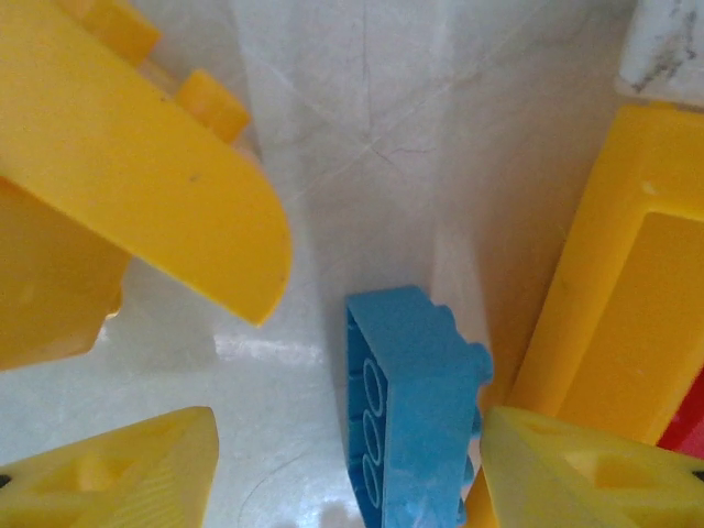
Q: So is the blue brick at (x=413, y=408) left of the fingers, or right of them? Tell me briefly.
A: Right.
